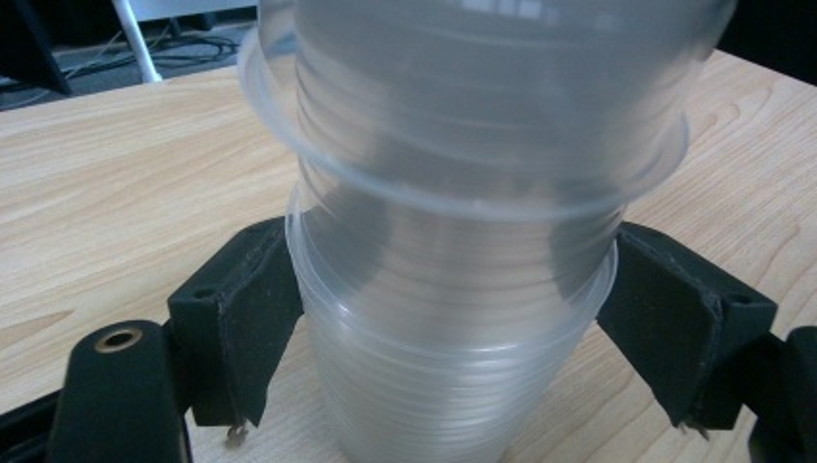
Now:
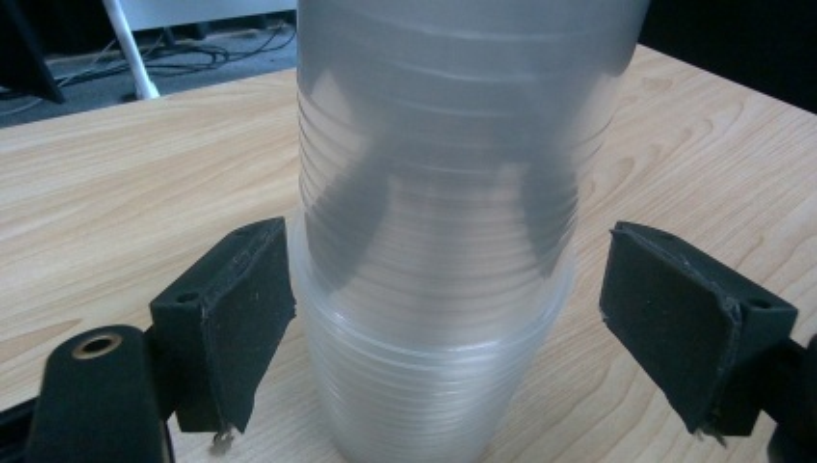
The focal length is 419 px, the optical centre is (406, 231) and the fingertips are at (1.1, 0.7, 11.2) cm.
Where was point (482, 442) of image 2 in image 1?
[501, 447]
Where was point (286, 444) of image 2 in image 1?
[288, 446]
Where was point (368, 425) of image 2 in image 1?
[378, 430]
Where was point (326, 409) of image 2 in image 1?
[331, 410]
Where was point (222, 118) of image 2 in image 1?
[225, 102]
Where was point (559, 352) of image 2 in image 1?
[582, 351]
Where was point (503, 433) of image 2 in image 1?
[524, 436]
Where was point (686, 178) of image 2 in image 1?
[713, 165]
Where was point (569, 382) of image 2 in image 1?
[594, 381]
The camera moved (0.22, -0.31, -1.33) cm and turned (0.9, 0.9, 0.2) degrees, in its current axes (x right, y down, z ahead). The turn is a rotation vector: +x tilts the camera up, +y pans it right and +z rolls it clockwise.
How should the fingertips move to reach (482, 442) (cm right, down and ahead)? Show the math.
In image 1: (501, 447)
Lens distortion: small
With the camera's turn undone = (501, 447) rotated by (-0.9, -0.9, -0.2) degrees = (496, 454)
Disparity in x = 496 − 482 = 14 px
Pixels from centre = 496 − 406 = 90 px
Depth = (focal length × move right − pixels from centre × move ahead) / disparity = (419 × 0.22 − 90 × (-1.33)) / 14 = (92.18 − (-119.7)) / 14 = 211.88 / 14 = 15.1 cm
Right of the camera = (x − centre x) × depth / focal length = (482 − 406) × 15.1 / 419 = 2.7 cm
Down from the camera = (y − centre y) × depth / focal length = (442 − 231) × 15.1 / 419 = 7.6 cm
Offset = (right, down, depth) − fingertips = (2.7, 7.6, 15.1) − (1.1, 0.7, 11.2) = (1.6, 6.9, 3.9) cm
Would closing now pinch that exact spot? no
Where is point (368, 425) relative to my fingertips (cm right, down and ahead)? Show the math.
In image 1: (378, 430)
Lens distortion: small
With the camera's turn undone = (378, 430) rotated by (-0.9, -0.9, -0.2) degrees = (372, 438)
Disparity in y = 438 − 425 = 13 px
Pixels from centre = 438 − 231 = 207 px
Depth = (focal length × move down − pixels from centre × move ahead) / disparity = (419 × (-0.31) − 207 × (-1.33)) / 13 = (-129.89 − (-275.31)) / 13 = 145.42 / 13 = 11.2 cm
Right of the camera = (x − centre x) × depth / focal length = (368 − 406) × 11.2 / 419 = -1.0 cm
Down from the camera = (y − centre y) × depth / focal length = (425 − 231) × 11.2 / 419 = 5.2 cm
Offset = (right, down, depth) − fingertips = (-1.0, 5.2, 11.2) − (1.1, 0.7, 11.2) = (-2.1, 4.5, 0.0) cm
Would closing now pinch that exact spot? no
